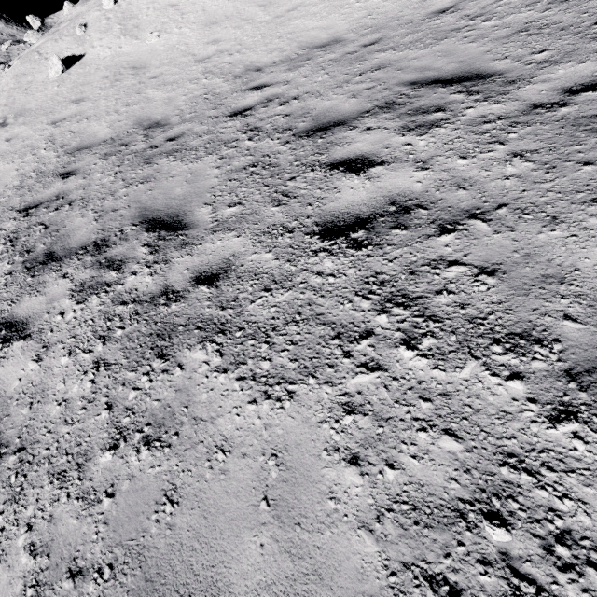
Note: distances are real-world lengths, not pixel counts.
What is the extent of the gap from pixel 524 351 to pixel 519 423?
41 centimetres

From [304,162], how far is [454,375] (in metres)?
3.02

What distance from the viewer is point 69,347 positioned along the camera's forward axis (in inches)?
111

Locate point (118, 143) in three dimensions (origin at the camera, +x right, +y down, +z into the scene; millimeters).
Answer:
(-3772, -3262, 6270)

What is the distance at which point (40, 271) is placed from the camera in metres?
3.81

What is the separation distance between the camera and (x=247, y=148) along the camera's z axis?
14.5ft

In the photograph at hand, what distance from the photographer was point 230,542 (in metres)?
1.49

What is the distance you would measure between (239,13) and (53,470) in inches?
466

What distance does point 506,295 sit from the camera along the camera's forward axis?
1866 millimetres

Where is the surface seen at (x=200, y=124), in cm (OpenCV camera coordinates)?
(-186, -329, 564)

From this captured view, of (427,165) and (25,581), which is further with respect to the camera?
(427,165)

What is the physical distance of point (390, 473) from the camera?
1.48 meters

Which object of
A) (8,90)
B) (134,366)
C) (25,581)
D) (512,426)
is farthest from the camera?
(8,90)

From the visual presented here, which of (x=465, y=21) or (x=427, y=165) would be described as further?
(x=465, y=21)

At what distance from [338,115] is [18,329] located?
15.5 feet

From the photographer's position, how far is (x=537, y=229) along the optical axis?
209 cm

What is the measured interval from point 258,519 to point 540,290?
2.06 m

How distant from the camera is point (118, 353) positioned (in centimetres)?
260

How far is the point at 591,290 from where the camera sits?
171 centimetres

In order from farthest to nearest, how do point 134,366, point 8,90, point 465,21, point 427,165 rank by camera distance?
point 8,90 → point 465,21 → point 427,165 → point 134,366

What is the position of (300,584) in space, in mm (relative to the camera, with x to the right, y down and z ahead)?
(10, 1266, 1321)

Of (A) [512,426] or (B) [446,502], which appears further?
(A) [512,426]

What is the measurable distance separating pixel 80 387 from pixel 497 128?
4531 mm
